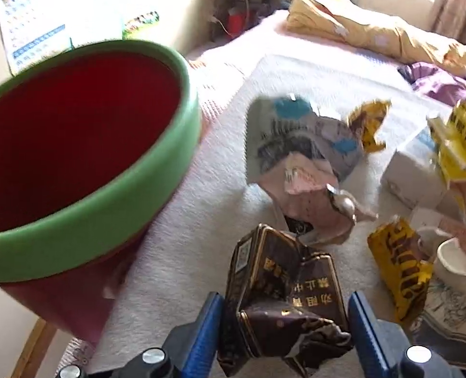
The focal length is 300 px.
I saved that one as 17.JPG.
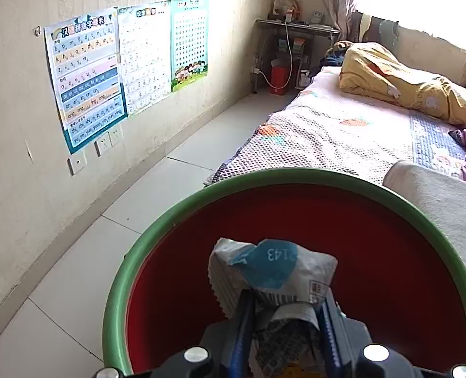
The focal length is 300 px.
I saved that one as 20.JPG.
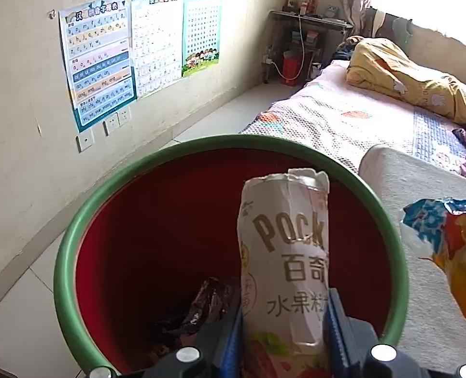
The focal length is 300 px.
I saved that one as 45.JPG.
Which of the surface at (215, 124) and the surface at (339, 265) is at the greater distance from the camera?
the surface at (215, 124)

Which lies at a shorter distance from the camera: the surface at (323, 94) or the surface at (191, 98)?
the surface at (323, 94)

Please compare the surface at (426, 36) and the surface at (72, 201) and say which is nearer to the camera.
the surface at (72, 201)

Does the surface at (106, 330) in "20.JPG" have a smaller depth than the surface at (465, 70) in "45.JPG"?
yes

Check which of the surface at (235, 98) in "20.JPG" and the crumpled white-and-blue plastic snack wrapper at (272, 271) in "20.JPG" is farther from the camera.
the surface at (235, 98) in "20.JPG"

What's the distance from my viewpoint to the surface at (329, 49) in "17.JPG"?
130.5 cm

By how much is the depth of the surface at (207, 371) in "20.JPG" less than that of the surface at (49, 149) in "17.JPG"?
18.4 cm

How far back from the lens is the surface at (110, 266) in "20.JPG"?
116.4 cm

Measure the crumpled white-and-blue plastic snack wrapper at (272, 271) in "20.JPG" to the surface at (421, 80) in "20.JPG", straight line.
181.1 cm

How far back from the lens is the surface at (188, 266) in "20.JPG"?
20.7 cm

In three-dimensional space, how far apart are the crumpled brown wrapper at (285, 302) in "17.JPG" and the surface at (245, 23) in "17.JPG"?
279.5 cm

